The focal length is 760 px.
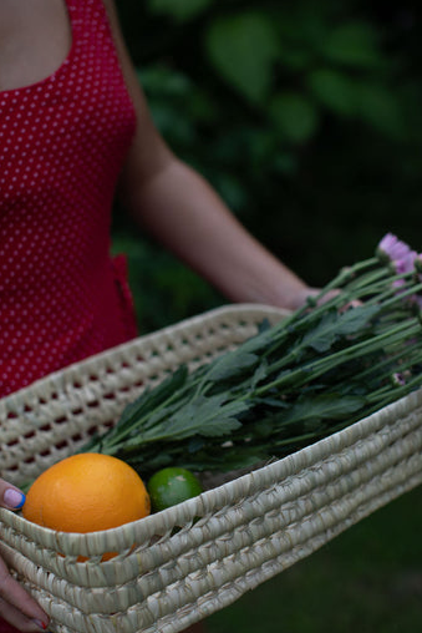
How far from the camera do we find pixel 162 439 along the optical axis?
1146mm

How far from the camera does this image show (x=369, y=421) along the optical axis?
3.48 feet

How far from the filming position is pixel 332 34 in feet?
12.7

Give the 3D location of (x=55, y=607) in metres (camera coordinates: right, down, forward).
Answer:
(-0.19, 0.35, 0.90)

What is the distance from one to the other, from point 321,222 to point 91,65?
10.4 ft

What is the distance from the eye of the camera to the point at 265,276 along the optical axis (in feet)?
4.94

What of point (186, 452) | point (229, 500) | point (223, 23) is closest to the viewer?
point (229, 500)

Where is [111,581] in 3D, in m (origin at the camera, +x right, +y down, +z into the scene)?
(-0.11, 0.29, 0.82)

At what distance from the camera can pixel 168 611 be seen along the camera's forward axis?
0.89 m

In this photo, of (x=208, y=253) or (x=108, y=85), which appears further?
(x=208, y=253)

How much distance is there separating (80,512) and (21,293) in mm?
461

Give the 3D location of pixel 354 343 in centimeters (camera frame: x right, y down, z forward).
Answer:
(23, 4, 124)

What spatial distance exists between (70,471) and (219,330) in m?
0.62

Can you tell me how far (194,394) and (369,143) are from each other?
11.9 ft

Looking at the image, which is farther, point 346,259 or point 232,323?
point 346,259

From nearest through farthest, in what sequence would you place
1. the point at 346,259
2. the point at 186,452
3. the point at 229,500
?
the point at 229,500
the point at 186,452
the point at 346,259

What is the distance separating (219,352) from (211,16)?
2.54 metres

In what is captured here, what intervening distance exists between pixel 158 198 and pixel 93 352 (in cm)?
36

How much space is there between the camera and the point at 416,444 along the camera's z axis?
1.19 metres

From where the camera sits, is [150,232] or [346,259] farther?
[346,259]

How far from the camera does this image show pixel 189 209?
5.07ft

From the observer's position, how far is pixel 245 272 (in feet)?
4.99

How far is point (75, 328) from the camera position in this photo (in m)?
1.36
